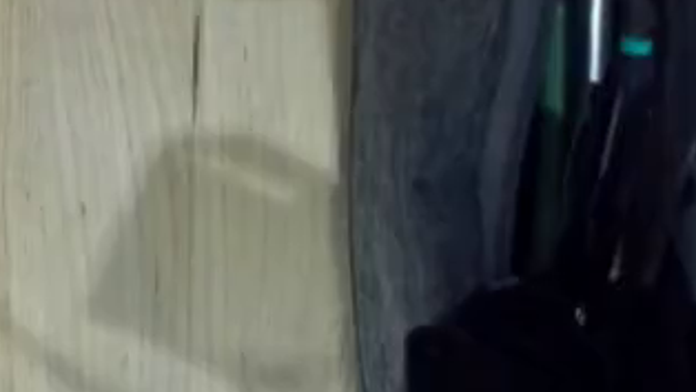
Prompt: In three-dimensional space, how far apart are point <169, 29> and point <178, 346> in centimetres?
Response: 10.0

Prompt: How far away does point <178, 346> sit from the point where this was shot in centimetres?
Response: 26.5

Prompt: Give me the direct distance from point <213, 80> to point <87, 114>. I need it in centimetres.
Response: 3.9

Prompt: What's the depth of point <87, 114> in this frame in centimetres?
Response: 24.9

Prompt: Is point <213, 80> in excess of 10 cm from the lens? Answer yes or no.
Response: Yes

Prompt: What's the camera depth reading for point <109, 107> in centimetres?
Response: 24.9

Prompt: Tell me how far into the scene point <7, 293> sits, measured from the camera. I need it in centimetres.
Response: 25.9

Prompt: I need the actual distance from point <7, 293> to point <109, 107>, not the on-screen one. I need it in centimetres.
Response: 6.8

